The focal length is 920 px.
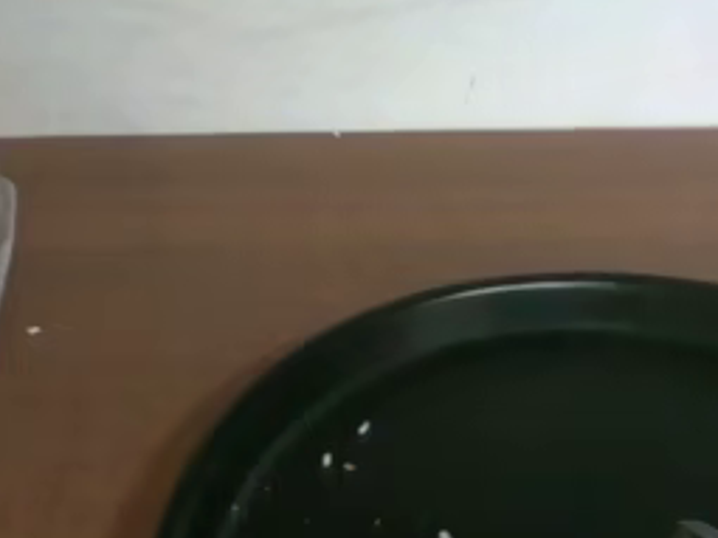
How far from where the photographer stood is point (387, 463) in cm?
35.2

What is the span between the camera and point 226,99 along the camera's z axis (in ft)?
1.988

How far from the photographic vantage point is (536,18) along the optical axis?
0.601m

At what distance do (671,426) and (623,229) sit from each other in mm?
169

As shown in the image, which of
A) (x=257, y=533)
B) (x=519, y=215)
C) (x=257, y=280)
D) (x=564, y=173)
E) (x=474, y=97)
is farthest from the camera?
(x=474, y=97)

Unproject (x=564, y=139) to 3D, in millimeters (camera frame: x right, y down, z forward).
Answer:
(133, -86, 632)

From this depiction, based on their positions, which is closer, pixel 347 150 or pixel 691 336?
pixel 691 336

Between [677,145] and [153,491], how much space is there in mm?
438

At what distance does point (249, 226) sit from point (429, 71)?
18.1 cm

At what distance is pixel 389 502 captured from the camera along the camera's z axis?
335mm

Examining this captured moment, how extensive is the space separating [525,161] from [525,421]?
257 millimetres

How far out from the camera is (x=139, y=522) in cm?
32.2

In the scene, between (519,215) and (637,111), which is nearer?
(519,215)

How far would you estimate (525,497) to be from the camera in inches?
13.57

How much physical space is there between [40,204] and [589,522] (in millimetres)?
349

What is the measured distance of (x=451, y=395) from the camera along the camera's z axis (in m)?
0.389

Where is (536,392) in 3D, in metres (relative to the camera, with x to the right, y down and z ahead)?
(0.071, 0.051, 0.395)

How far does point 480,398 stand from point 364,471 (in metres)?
0.067

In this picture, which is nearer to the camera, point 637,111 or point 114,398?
point 114,398

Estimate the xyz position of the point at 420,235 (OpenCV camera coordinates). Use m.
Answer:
(0.032, -0.019, 0.511)

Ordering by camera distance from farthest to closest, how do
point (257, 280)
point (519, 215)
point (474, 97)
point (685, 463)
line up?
point (474, 97) → point (519, 215) → point (257, 280) → point (685, 463)

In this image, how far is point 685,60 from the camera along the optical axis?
2.058 ft

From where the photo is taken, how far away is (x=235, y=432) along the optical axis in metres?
0.342
